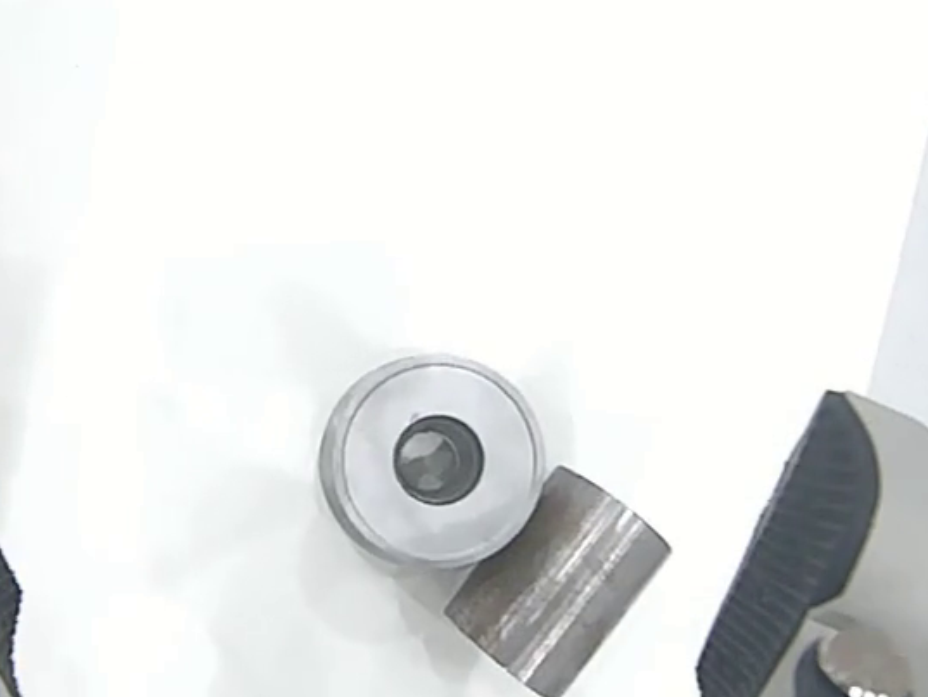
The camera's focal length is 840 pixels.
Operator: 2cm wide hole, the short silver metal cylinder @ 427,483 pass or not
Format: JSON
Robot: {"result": false}
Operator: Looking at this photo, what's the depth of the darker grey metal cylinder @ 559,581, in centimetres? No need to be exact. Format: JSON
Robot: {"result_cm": 21}
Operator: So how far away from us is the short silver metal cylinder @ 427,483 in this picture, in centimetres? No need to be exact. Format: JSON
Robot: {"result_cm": 19}
